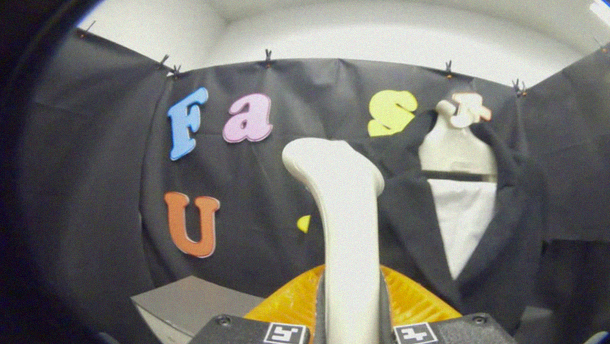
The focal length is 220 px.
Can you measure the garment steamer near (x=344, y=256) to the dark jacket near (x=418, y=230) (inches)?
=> Approximately 7.0 in.
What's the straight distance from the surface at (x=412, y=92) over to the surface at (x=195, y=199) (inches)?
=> It's about 38.9 in.
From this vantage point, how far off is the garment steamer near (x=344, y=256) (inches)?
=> Somewhere near 4.2 in.
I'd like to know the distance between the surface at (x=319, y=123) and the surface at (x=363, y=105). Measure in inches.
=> About 7.0 in apart.
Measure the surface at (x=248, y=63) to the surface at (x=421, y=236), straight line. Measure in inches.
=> Best guess: 40.2 in.
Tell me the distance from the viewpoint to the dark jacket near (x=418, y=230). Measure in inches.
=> Roughly 9.4 in.
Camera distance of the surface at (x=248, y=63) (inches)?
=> The camera is 35.2 in from the surface at (x=248, y=63).
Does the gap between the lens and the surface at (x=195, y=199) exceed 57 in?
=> no
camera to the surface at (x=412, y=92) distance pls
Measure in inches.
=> 29.9 in, roughly.
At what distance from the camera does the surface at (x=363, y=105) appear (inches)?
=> Roughly 30.2 in from the viewpoint.
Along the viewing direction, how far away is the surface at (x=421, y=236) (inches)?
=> I'd say 9.3 in.
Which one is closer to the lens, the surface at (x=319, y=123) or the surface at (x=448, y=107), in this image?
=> The surface at (x=448, y=107), I think.
